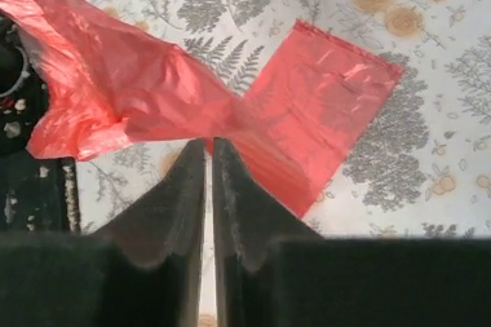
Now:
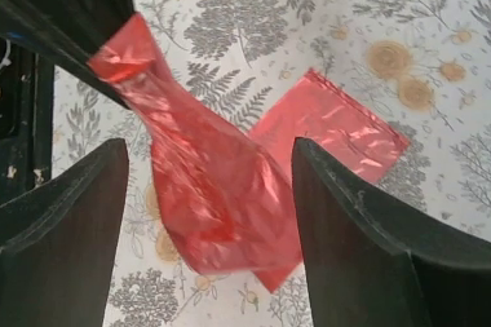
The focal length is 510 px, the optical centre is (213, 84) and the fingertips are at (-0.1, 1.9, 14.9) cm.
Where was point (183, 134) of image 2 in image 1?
[59, 34]
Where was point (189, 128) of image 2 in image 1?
[65, 28]
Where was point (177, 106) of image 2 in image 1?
[49, 8]
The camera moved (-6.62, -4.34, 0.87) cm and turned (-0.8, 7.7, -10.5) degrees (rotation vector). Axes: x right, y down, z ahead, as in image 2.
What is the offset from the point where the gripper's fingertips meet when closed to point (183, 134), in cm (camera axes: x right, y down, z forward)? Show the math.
Match in image 1: (59, 34)
Lens distortion: small
With the camera's turn undone = (59, 34) rotated by (0.8, -7.7, 10.5) degrees = (-6, -11)
Shift in x = -6 - 183 = -189 px
Pixels from centre = -6 - 213 = -219 px
Depth = (focal length * move right - pixels from centre * move ahead) / shift = (510 * (-6.62) - (-219) * 0.87) / (-189) = (-3376.2 - (-190.53)) / (-189) = -3185.67 / (-189) = 16.9 cm
Right of the camera = (x - centre x) * depth / focal length = (183 - 213) * 16.9 / 510 = -1.0 cm
Down from the camera = (y - centre y) * depth / focal length = (134 - 84) * 16.9 / 510 = 1.7 cm
Offset = (right, down, depth) - fingertips = (-1.0, 1.7, 16.9) - (-0.1, 1.9, 14.9) = (-0.9, -0.2, 2.0) cm
Between the fingers? maybe
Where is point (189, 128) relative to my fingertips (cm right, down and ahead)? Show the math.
Match in image 1: (65, 28)
Lens distortion: small
With the camera's turn undone = (65, 28) rotated by (0.8, -7.7, 10.5) degrees = (2, -16)
Shift in x = 2 - 189 = -187 px
Pixels from centre = 2 - 213 = -211 px
Depth = (focal length * move right - pixels from centre * move ahead) / shift = (510 * (-6.62) - (-211) * 0.87) / (-187) = (-3376.2 - (-183.57)) / (-187) = -3192.63 / (-187) = 17.1 cm
Right of the camera = (x - centre x) * depth / focal length = (189 - 213) * 17.1 / 510 = -0.8 cm
Down from the camera = (y - centre y) * depth / focal length = (128 - 84) * 17.1 / 510 = 1.5 cm
Offset = (right, down, depth) - fingertips = (-0.8, 1.5, 17.1) - (-0.1, 1.9, 14.9) = (-0.7, -0.4, 2.2) cm
Between the fingers? no
